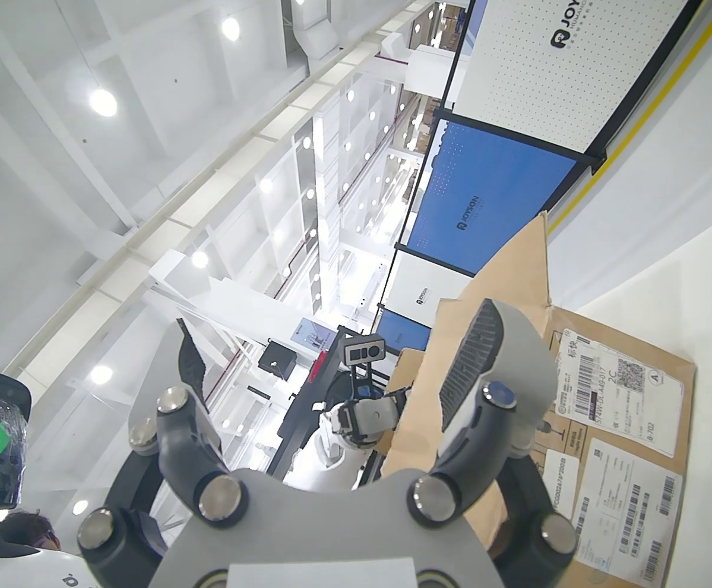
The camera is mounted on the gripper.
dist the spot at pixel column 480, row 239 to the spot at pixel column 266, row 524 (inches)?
113.4in.
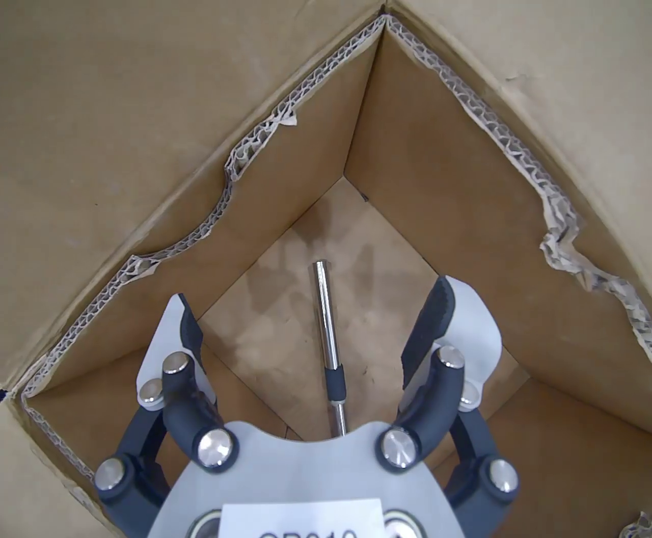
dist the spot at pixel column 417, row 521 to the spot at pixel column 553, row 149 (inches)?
5.2in.
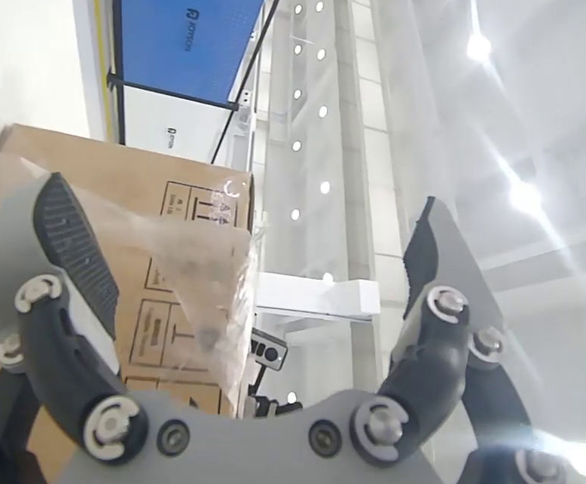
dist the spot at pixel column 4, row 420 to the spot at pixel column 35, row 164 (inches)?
6.8in.
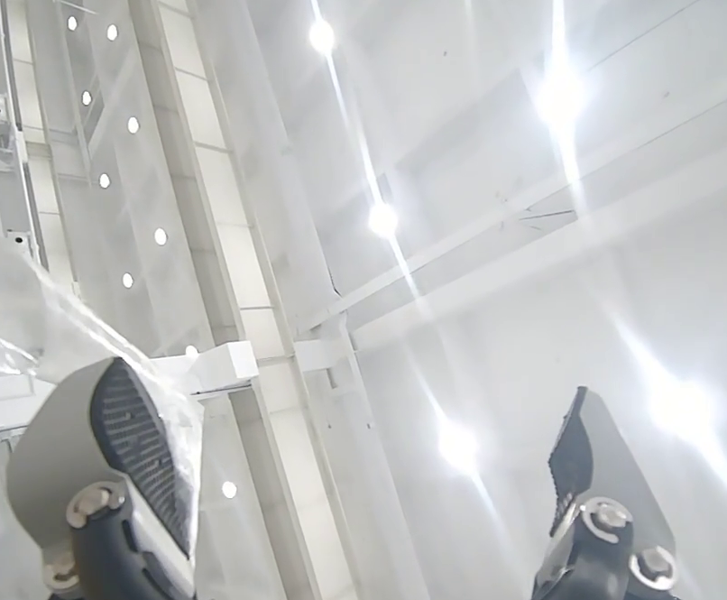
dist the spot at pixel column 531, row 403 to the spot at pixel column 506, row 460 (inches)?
30.8in.
